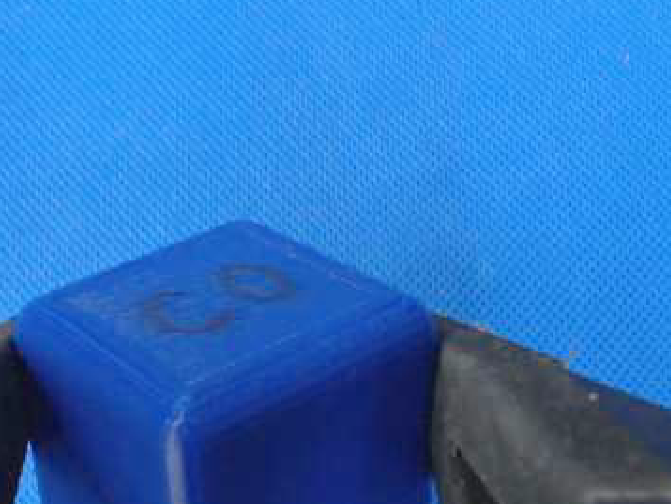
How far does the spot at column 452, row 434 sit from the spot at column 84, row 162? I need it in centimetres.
11.0 cm.
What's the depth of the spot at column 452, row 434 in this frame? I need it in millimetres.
131 mm.
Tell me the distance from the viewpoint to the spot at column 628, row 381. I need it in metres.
0.214 m.
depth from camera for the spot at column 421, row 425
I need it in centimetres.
14.0 cm.
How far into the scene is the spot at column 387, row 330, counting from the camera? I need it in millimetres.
130 mm.
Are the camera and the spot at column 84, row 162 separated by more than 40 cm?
No.
